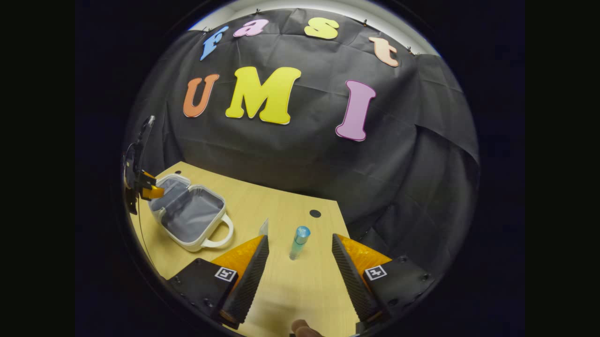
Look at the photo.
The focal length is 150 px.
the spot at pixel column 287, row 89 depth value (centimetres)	57.6
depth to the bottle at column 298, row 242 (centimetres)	37.6
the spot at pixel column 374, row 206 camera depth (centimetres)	87.1
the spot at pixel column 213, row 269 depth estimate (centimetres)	6.9
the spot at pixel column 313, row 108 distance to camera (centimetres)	60.3
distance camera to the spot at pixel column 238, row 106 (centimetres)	63.4
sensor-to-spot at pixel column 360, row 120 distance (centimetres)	60.8
